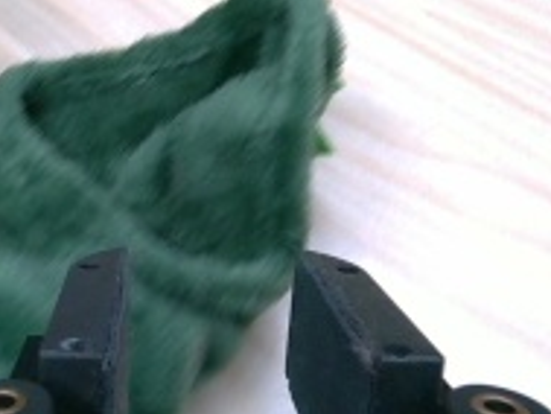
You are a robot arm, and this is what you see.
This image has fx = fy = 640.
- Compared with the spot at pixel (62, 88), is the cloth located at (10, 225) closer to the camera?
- yep
